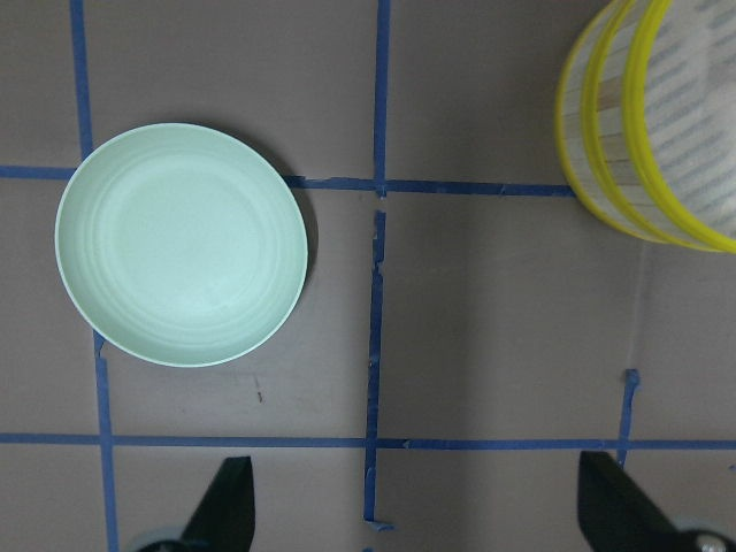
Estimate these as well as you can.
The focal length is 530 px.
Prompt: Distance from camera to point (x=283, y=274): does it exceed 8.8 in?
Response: yes

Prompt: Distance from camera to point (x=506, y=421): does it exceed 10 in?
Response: yes

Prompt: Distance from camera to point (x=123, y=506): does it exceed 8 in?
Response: yes

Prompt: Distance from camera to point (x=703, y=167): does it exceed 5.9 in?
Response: yes

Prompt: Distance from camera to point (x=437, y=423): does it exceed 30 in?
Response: no

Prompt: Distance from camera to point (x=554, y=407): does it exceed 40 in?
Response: no

